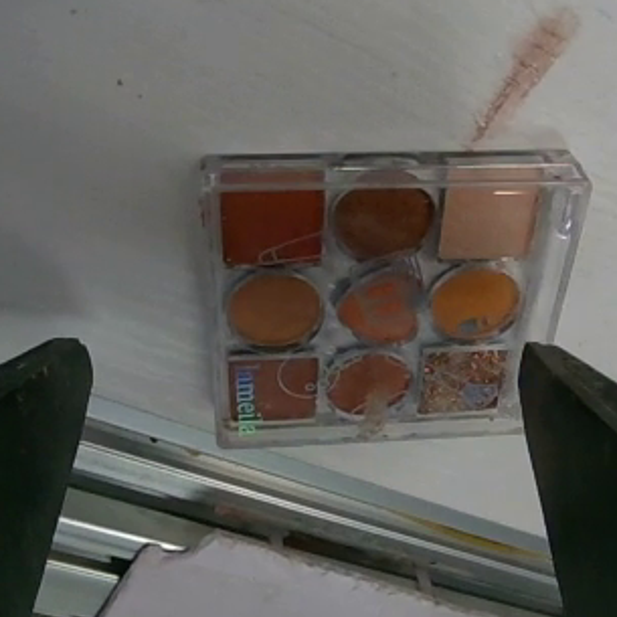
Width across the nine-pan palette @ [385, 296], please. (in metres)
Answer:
0.074 metres
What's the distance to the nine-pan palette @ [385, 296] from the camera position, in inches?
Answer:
6.3 inches
